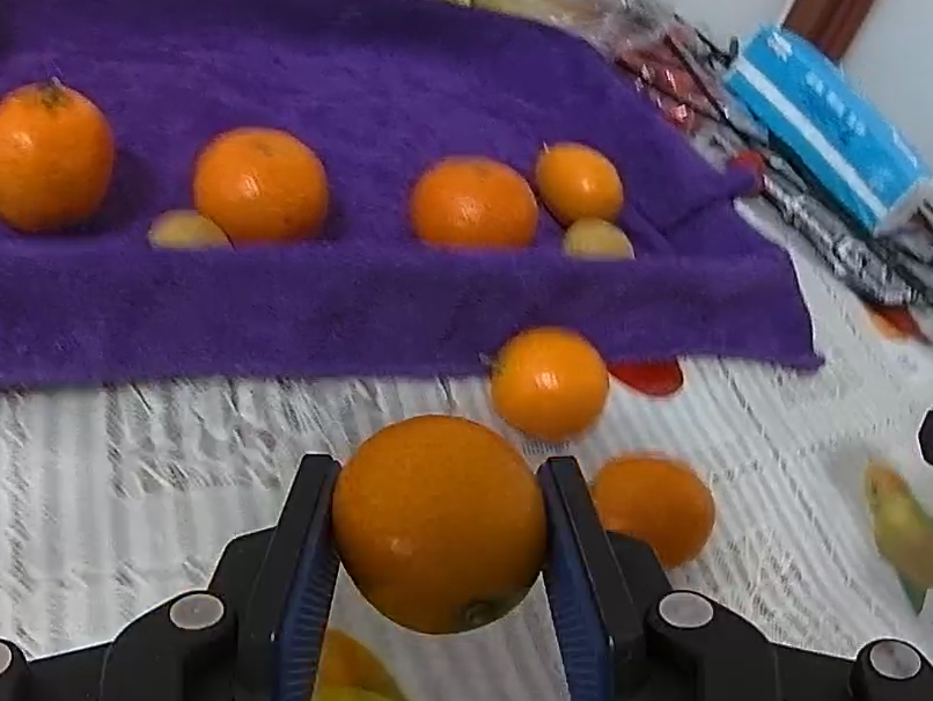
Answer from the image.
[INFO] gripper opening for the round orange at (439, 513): 3.0 centimeters.
